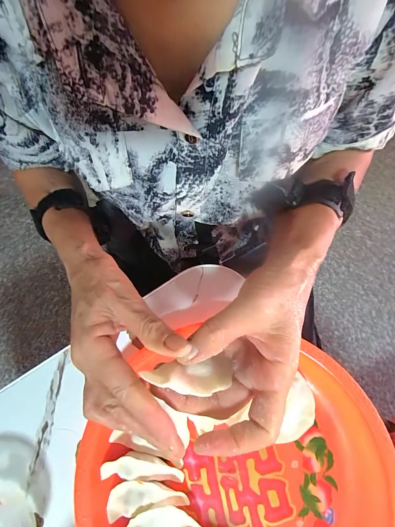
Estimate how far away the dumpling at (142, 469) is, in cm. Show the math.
Opposite edges: (100, 469), (182, 471)
Actual size ≈ 8.2 cm
Size in the image = √((182 − 100)² + (471 − 469)²) = 82 px
Focal length ≈ 260 px
Distance from the camera = focal length × actual size / size in the image = 260 × 8.2 / 82 = 26.0 cm
